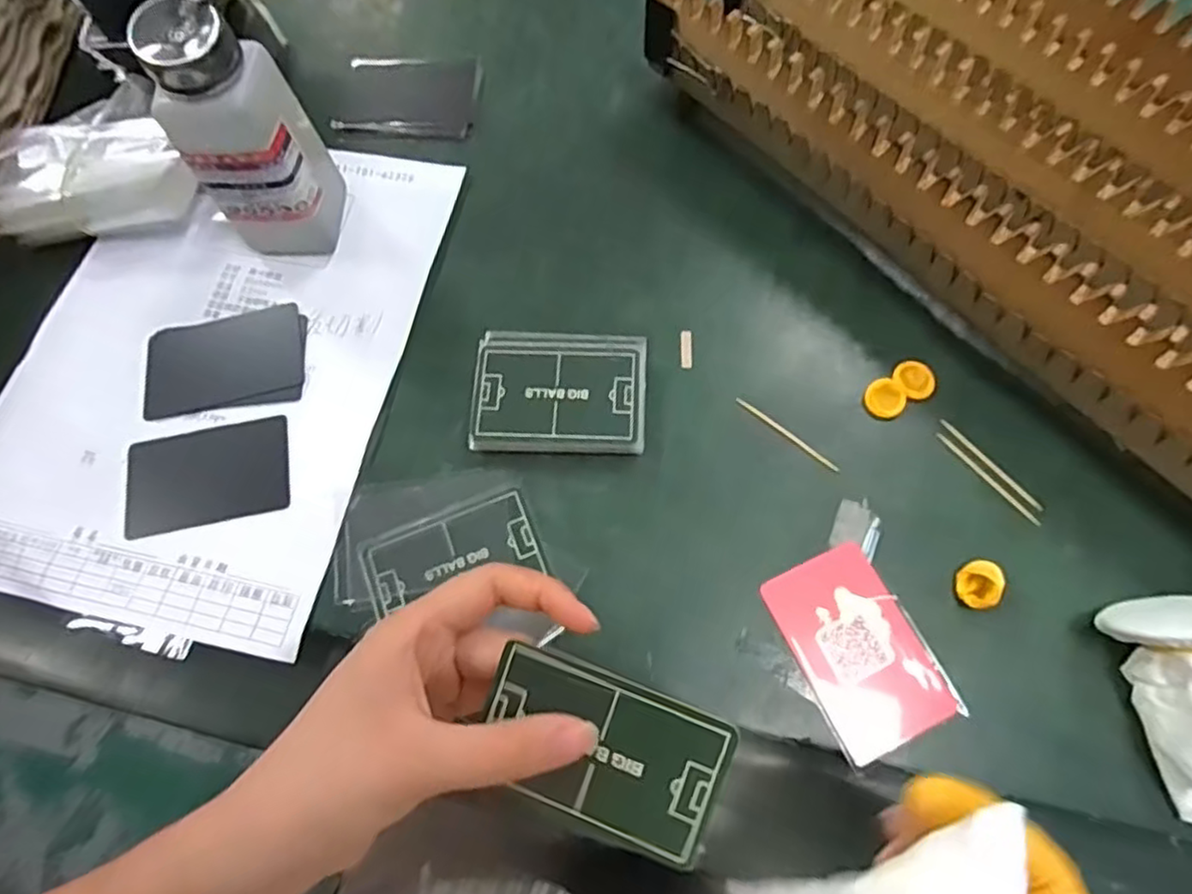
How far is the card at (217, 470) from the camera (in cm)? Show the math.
Edges: (125, 493), (288, 460)
True size ≈ 8.7 cm
Size in the image = √((288 − 125)² + (493 − 460)²) = 166 px
Focal length ≈ 680 px
Distance = focal length × true size / size in the image = 680 × 8.7 / 166 = 35.6 cm
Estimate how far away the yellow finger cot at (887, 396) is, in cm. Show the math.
Edges: (862, 399), (907, 399)
True size ≈ 2.4 cm
Size in the image = 907 − 862 = 45 px
Distance = focal length × true size / size in the image = 680 × 2.4 / 45 = 36.3 cm
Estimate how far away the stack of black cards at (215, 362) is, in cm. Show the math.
Edges: (145, 372), (305, 349)
True size ≈ 9.1 cm
Size in the image = √((305 − 145)² + (372 − 349)²) = 162 px
Distance = focal length × true size / size in the image = 680 × 9.1 / 162 = 38.2 cm
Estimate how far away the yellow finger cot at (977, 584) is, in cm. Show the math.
Edges: (953, 584), (1006, 584)
True size ≈ 2.5 cm
Size in the image = 1006 − 953 = 53 px
Distance = focal length × true size / size in the image = 680 × 2.5 / 53 = 32.1 cm
